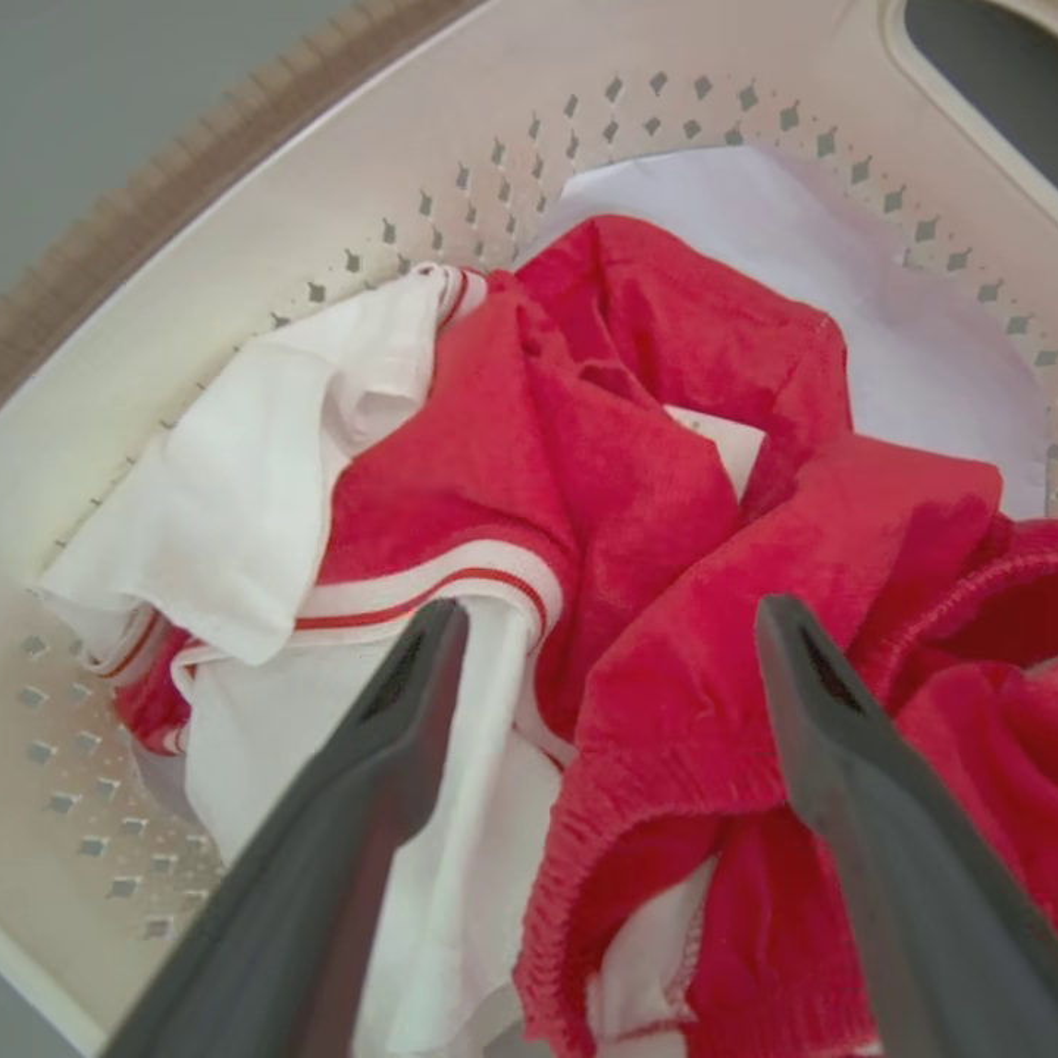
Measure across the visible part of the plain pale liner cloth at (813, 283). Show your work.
Real size ≈ 15.9 cm
Endpoints: (612, 166), (1046, 419)
Size in the image = √((1046 − 612)² + (419 − 166)²) = 502 px
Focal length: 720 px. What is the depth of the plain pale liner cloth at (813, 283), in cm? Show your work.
Depth = focal length × real size ÷ size in the image = 720 × 15.9 ÷ 502 = 22.8 cm
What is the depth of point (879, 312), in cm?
23.3
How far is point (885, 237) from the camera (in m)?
0.214
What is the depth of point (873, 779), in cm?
7.5
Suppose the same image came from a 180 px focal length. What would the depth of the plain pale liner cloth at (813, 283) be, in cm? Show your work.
Depth = focal length × real size ÷ size in the image = 180 × 15.9 ÷ 502 = 5.7 cm
